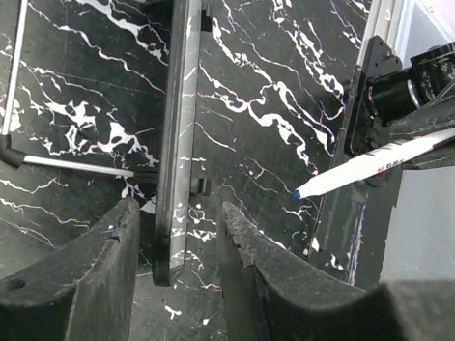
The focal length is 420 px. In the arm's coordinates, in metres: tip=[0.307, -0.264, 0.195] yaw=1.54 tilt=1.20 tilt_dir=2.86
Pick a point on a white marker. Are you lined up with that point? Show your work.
White marker: at (399, 151)
Going straight down, the gripper lands at: (176, 207)
Offset right in the picture ≈ 0.096 m
Offset up in the picture ≈ 0.029 m
Picture right, in the arm's axes = (cos(yaw), sin(yaw)) = (cos(1.54), sin(1.54)) = (0.031, 1.000)
Picture up, in the arm's axes = (-sin(yaw), cos(yaw)) = (-1.000, 0.031)
Move = offset right × picture right + offset up × picture up = 0.096 × (0.031, 1.000) + 0.029 × (-1.000, 0.031) = (-0.026, 0.097) m
Goal = tip + move = (0.307, -0.264) + (-0.026, 0.097) = (0.281, -0.167) m
Length of the move = √((-0.026)² + 0.097²) = 0.100 m
Lined up (within 0.02 m)? 0.100 ≥ 0.02, so no
